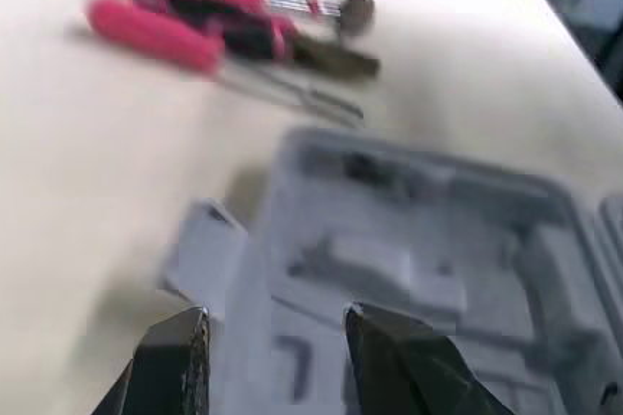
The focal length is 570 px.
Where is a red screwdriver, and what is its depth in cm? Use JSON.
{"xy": [156, 35], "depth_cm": 32.4}
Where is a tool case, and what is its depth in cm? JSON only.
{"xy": [560, 301], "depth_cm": 18.7}
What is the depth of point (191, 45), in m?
0.316
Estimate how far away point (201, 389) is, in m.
0.080
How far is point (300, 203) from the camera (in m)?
0.225
